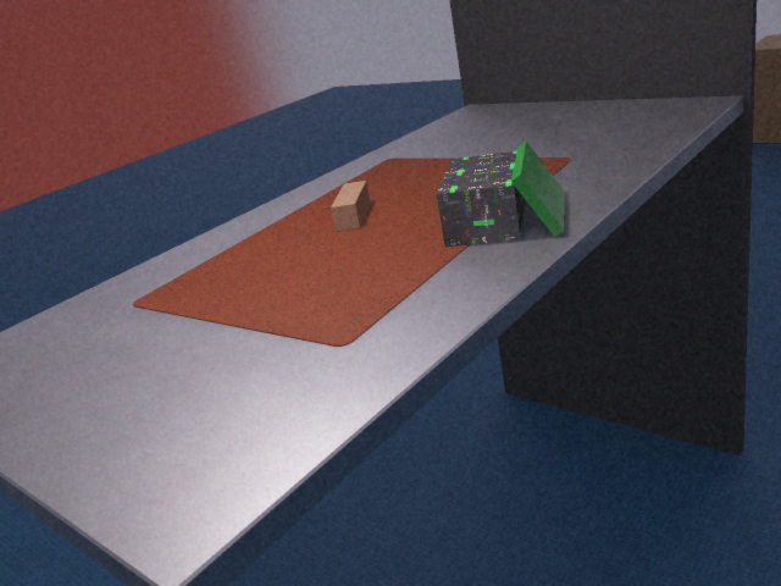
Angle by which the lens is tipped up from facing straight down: 65 degrees
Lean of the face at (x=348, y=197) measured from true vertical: 89 degrees
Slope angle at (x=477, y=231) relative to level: 90 degrees
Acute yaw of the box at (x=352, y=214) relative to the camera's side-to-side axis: 83 degrees
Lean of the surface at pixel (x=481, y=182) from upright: 89 degrees
